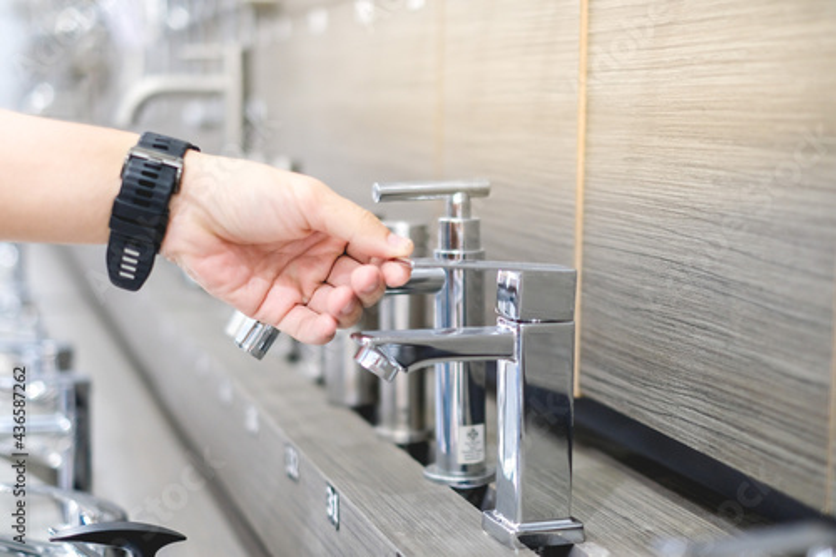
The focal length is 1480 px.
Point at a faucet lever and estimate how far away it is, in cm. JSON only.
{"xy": [522, 286], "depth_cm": 76.8}
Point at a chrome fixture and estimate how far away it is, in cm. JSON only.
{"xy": [453, 313], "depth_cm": 91.3}
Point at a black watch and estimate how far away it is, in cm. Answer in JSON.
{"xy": [142, 208], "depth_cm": 82.5}
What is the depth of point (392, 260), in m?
0.82
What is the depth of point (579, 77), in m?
0.87
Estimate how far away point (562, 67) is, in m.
0.89
